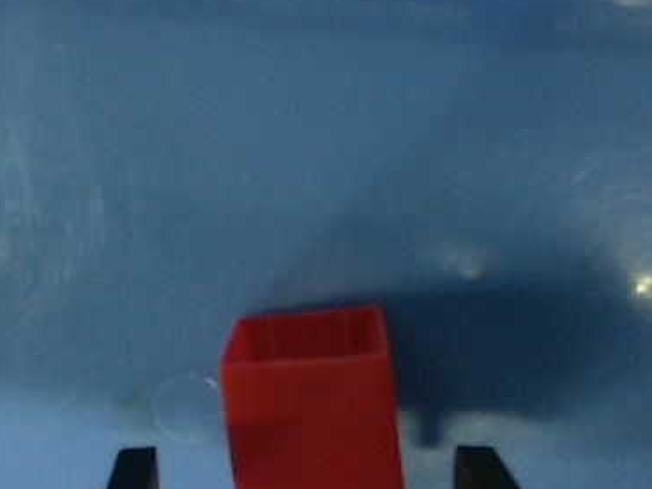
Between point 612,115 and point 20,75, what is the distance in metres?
0.12

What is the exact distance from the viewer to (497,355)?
0.592 feet

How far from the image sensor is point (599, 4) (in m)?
0.17

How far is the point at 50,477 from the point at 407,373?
84 millimetres

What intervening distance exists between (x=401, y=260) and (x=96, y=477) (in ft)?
0.28

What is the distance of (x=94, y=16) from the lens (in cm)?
16.5

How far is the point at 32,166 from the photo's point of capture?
172 mm

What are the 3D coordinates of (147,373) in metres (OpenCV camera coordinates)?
(-0.040, 0.029, 0.181)

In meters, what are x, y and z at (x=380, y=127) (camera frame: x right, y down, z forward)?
(0.011, -0.024, 0.171)

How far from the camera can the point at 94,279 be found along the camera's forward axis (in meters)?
0.18

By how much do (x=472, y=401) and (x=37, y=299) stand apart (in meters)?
0.10

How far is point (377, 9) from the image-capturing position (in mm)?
165

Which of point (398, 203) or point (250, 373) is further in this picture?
point (398, 203)

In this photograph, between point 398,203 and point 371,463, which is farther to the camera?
point 398,203

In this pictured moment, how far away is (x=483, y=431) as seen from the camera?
18.4 centimetres

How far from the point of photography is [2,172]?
0.17 metres

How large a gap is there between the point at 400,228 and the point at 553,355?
42 mm

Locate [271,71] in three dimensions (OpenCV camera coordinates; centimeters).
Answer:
(-1.1, -3.6, 16.8)

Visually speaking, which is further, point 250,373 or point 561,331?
point 561,331

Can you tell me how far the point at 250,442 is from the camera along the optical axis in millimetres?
151

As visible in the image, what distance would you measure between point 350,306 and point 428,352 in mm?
19
